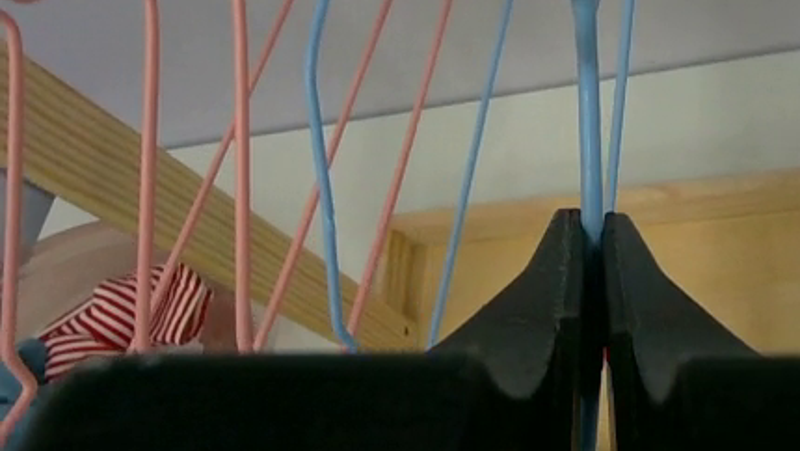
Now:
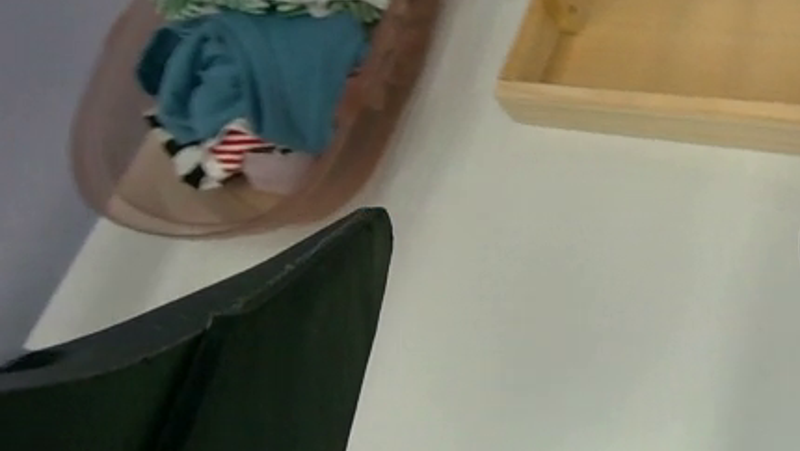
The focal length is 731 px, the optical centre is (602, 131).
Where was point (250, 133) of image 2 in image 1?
out of view
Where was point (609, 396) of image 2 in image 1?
out of view
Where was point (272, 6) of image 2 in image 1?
hidden
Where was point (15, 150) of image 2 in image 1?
out of view
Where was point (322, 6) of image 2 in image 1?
hidden
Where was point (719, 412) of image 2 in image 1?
out of view
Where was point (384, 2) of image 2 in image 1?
hidden
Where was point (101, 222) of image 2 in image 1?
out of view
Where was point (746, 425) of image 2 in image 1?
out of view
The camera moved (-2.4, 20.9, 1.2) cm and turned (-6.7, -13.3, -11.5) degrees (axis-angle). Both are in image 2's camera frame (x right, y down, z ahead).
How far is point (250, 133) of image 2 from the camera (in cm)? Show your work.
In image 1: out of view, so can't triangulate
Estimated depth ≈ 65.0 cm
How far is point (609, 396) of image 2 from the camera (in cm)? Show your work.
In image 1: out of view, so can't triangulate
Estimated depth ≈ 51.7 cm
